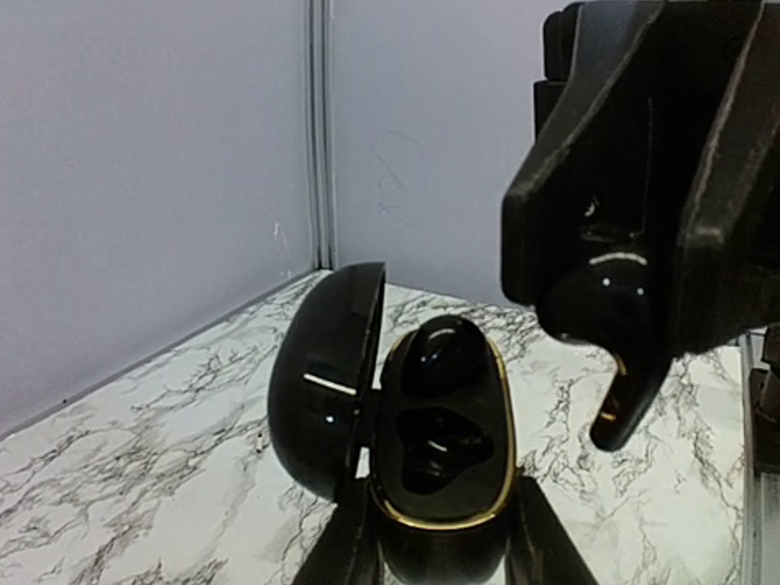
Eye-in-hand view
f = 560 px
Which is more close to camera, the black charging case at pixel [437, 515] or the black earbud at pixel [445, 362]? black charging case
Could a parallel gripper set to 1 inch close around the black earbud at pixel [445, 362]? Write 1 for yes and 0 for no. 1
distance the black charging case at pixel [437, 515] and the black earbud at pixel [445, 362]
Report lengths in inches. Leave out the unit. 1
